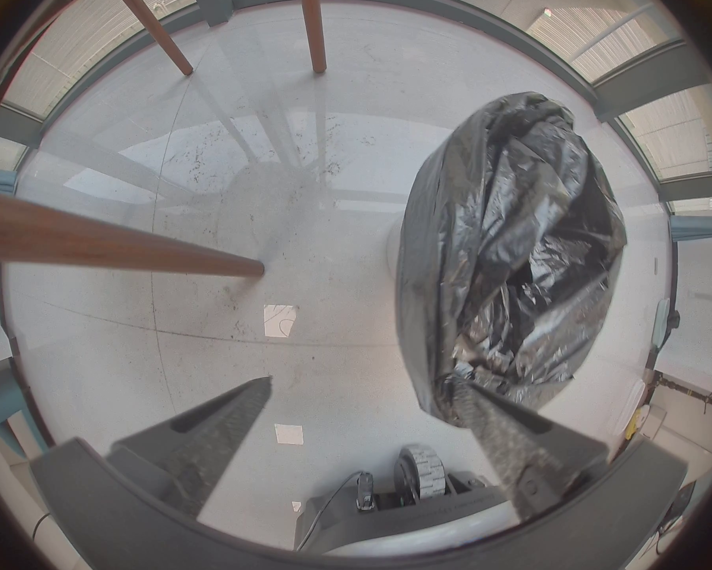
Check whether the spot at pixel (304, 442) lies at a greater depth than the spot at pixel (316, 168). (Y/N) Y
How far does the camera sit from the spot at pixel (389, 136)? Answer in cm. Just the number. 31.8
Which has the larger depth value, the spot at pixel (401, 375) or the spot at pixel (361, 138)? spot at pixel (401, 375)
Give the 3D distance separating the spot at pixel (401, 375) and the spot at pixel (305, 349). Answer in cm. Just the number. 18.5
